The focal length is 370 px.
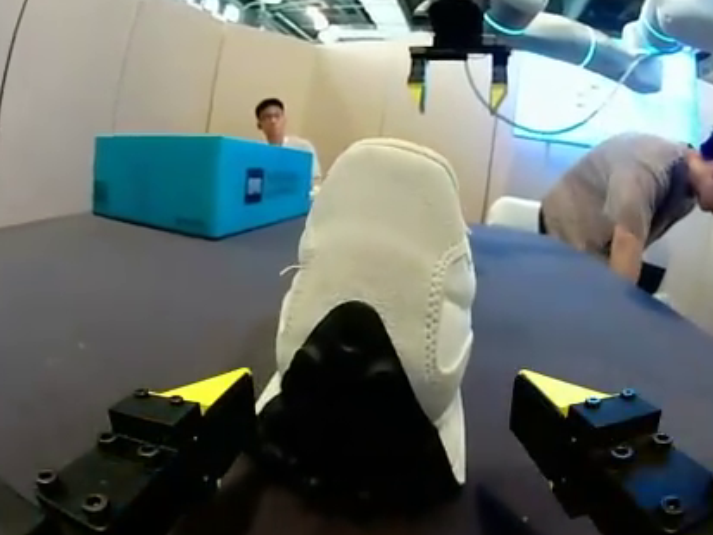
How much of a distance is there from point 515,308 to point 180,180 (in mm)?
458

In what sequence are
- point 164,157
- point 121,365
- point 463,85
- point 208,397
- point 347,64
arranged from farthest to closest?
point 347,64 → point 463,85 → point 164,157 → point 121,365 → point 208,397

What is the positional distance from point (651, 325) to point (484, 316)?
8.34 inches

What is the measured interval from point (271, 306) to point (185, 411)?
223 mm

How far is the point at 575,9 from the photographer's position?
10.774ft

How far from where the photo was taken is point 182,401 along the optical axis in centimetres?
7.5

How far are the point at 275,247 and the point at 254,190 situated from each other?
135mm

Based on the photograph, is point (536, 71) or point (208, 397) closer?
point (208, 397)

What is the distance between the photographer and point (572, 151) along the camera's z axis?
169.4 centimetres

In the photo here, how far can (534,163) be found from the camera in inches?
74.23

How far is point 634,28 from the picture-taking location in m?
0.464

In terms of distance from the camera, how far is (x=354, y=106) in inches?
98.83

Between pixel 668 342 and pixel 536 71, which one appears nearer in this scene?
pixel 668 342

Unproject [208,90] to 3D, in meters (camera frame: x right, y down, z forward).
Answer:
(-1.076, -1.216, 2.210)

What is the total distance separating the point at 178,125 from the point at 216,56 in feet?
1.905

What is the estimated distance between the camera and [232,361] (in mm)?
203

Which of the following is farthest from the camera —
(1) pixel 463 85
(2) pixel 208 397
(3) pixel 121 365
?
(1) pixel 463 85

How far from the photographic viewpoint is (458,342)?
10.9 centimetres

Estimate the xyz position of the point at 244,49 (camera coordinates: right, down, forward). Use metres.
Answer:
(-0.858, -1.566, 2.237)

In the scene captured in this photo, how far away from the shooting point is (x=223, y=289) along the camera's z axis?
31.2 centimetres

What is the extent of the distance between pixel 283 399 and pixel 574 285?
0.479m

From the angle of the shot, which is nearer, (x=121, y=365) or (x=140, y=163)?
(x=121, y=365)

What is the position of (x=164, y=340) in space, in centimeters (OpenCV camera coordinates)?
(-12.3, 4.9, 20.9)
